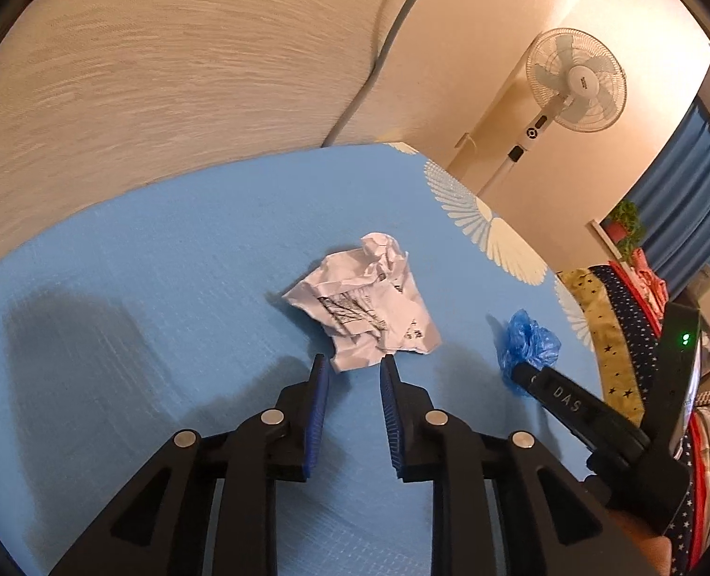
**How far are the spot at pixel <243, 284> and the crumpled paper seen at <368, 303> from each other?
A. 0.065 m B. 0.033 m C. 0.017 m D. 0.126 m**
A

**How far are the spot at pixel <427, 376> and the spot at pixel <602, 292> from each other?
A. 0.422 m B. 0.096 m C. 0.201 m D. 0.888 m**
D

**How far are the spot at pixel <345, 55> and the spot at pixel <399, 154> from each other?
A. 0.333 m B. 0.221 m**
B

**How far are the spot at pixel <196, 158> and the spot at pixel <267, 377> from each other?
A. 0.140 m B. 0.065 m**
A

